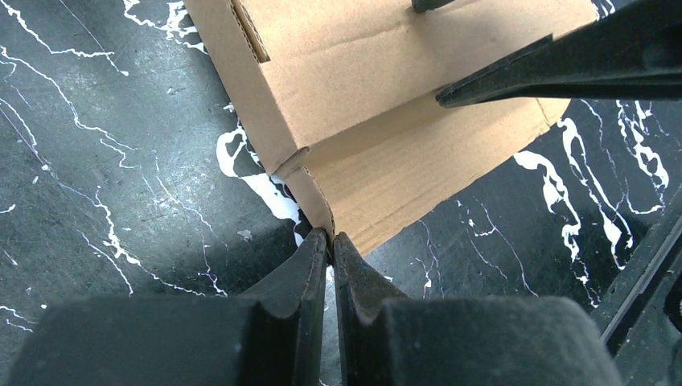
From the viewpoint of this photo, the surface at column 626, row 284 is 0.240 m away.
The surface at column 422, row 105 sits 0.150 m from the camera.
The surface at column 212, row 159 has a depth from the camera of 0.151 m.
